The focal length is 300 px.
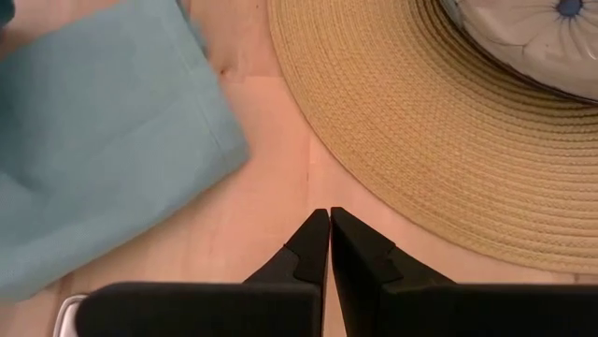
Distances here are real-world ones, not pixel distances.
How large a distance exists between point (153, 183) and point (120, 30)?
10.1 cm

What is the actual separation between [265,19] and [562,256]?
22.8cm

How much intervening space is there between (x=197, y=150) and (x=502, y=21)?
199mm

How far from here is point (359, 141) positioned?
0.182 m

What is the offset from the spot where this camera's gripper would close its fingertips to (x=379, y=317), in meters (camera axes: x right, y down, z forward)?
(0.005, 0.009, -0.051)

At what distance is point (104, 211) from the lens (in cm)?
15.4

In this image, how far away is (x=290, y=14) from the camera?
207 mm

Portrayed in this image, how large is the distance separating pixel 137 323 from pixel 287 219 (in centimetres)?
13.8

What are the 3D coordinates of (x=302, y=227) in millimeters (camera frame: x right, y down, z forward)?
(0, 16, 87)

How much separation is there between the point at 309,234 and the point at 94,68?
17.7cm

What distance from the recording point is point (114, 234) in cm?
15.0

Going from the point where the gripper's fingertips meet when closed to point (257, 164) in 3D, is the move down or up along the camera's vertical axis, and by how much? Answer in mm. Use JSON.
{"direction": "up", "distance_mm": 24}

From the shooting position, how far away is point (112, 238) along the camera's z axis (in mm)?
150

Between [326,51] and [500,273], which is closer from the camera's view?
[500,273]

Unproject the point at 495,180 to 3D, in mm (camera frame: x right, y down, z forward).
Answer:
(112, 5, 173)

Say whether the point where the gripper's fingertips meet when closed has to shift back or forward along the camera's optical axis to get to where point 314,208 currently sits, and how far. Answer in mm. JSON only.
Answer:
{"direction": "forward", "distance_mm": 64}

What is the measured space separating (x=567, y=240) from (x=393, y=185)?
0.097 metres

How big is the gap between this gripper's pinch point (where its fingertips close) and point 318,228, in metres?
0.024

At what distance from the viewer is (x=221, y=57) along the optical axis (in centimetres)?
20.0

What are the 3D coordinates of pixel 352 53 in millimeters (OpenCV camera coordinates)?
(34, -77, 198)

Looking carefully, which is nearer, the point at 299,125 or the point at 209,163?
the point at 209,163

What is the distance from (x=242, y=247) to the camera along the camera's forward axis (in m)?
0.169

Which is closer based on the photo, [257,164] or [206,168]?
[206,168]

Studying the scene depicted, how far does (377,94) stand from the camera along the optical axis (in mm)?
189

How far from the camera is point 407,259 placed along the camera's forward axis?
0.068 meters
